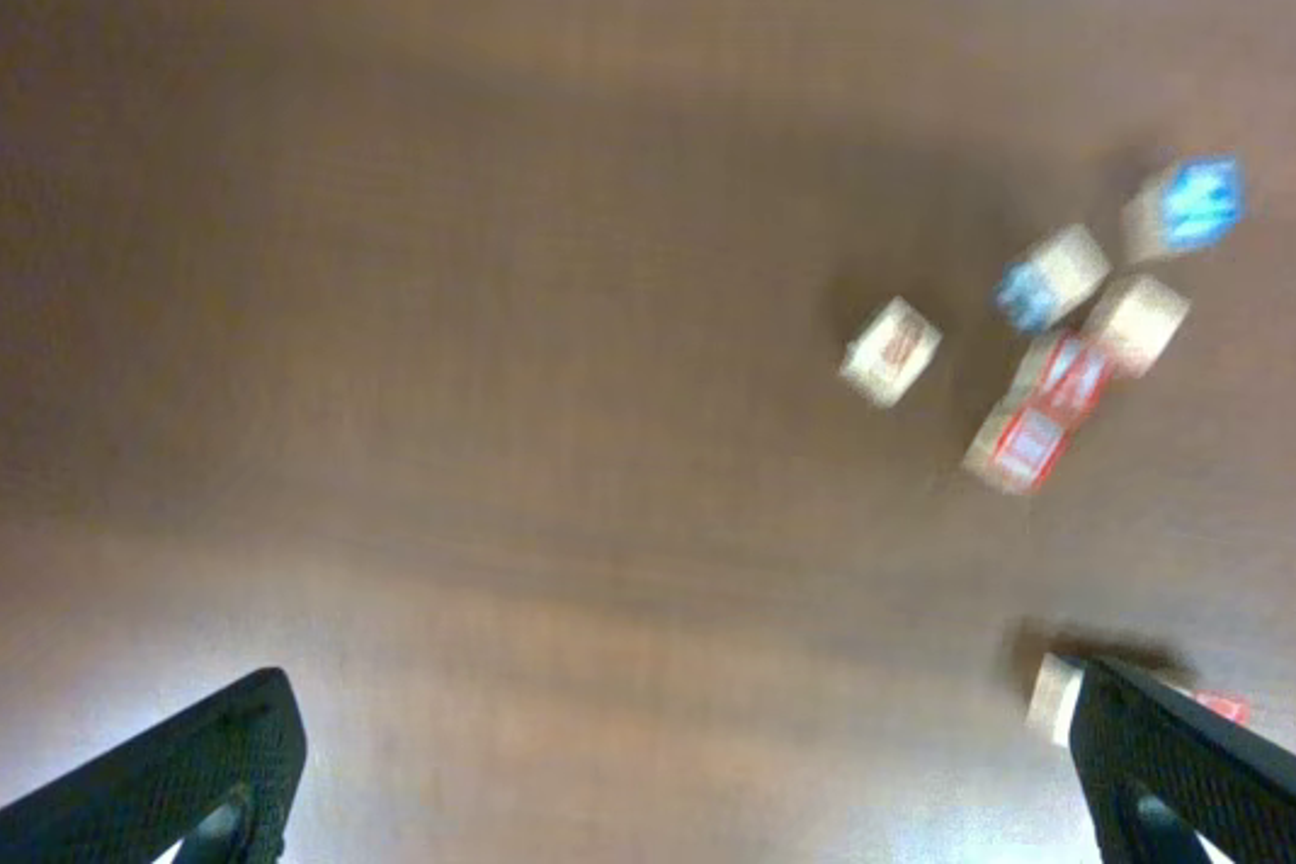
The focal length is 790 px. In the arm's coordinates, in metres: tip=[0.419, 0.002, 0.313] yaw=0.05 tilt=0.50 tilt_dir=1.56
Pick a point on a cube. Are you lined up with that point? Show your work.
Cube: pixel (894, 345)
Spot straight below the gripper: (670, 516)
Offset right in the picture ≈ 0.109 m
Offset up in the picture ≈ 0.087 m
Picture right, in the arm's axes = (cos(yaw), sin(yaw)) = (cos(0.05), sin(0.05)) = (0.999, 0.050)
Picture up, in the arm's axes = (-sin(yaw), cos(yaw)) = (-0.050, 0.999)
Move = offset right × picture right + offset up × picture up = 0.109 × (0.999, 0.050) + 0.087 × (-0.050, 0.999) = (0.105, 0.092) m
Target = tip + move = (0.419, 0.002) + (0.105, 0.092) = (0.524, 0.094) m
Length of the move = √(0.105² + 0.092²) = 0.140 m
Lined up (within 0.02 m)? 0.140 ≥ 0.02, so no
